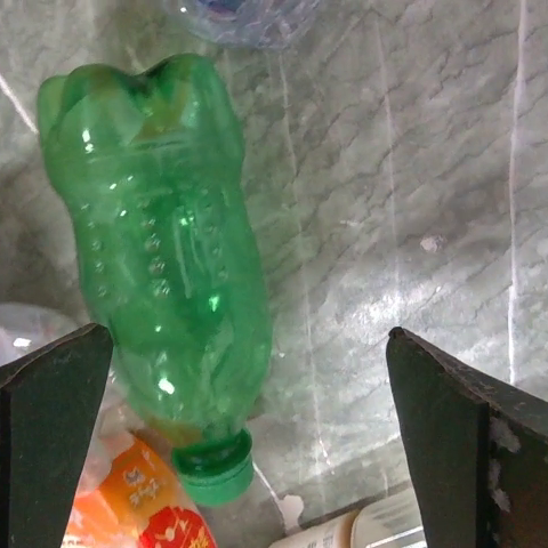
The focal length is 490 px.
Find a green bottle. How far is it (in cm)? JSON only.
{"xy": [167, 274], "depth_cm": 14.4}
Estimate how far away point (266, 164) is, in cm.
18.1
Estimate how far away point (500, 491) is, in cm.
7.7
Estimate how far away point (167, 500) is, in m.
0.20
